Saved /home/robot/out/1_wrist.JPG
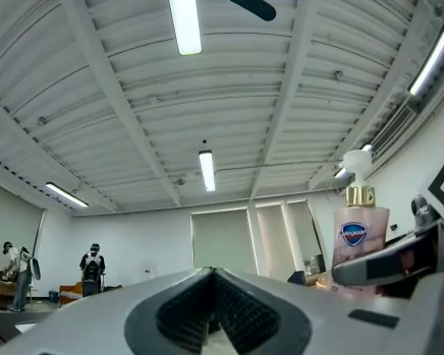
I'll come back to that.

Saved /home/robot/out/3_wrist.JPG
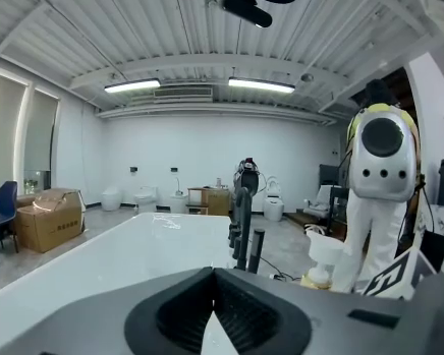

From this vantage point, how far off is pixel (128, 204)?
3.87 meters.
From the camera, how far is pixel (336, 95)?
2.76 meters.
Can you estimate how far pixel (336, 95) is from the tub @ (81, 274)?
4.45 meters.
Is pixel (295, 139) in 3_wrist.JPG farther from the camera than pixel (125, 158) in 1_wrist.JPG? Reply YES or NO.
YES.
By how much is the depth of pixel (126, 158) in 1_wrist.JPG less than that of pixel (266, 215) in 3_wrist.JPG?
1.25 meters.
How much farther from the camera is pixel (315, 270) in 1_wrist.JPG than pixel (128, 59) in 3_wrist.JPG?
1.31 meters.
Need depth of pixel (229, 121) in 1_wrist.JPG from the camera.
2.14 meters.
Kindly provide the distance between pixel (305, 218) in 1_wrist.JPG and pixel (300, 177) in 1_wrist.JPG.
1.28 meters.
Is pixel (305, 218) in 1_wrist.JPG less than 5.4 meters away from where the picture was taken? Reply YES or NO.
YES.
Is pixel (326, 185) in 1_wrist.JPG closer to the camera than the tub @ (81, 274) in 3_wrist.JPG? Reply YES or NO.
NO.
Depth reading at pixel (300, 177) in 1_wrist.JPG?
3.90 meters.
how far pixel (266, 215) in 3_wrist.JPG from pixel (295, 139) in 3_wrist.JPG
2.21 meters.
